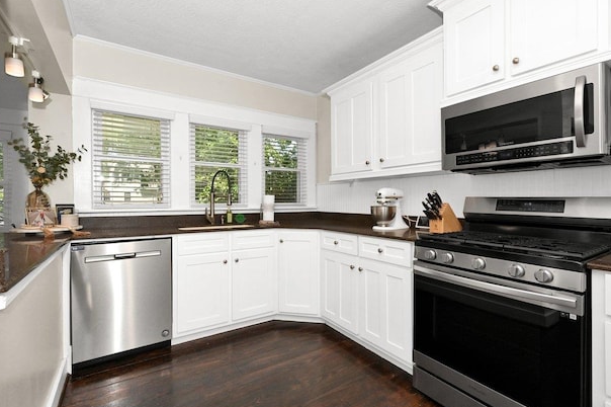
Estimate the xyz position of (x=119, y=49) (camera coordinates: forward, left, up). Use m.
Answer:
(2.93, 1.69, 1.40)

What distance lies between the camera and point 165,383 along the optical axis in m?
2.13

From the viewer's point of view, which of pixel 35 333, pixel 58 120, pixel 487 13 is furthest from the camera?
pixel 58 120

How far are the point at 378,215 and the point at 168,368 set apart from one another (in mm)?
1979

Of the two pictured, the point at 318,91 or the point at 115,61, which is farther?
the point at 318,91

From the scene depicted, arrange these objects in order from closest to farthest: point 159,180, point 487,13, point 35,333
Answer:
point 35,333, point 487,13, point 159,180

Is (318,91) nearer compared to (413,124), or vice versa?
(413,124)

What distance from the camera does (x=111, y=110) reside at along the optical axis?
292 centimetres

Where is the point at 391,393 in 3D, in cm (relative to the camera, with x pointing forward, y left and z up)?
(200, -54, -117)

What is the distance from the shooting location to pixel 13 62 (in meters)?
1.78

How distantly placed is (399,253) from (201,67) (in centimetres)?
268

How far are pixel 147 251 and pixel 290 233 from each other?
1.27 meters

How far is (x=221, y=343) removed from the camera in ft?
8.91

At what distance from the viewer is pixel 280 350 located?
257 centimetres

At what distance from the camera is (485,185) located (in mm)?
2345

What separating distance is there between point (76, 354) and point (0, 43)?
79.6 inches

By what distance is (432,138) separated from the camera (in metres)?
2.34

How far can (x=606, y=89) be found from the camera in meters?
1.48

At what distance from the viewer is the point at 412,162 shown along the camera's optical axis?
8.15ft

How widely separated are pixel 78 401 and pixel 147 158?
6.53 ft

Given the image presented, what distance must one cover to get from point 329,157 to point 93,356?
2986mm

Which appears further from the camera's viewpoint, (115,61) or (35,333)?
(115,61)

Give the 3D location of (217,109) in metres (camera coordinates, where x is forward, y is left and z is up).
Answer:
(3.45, 0.94, 1.01)
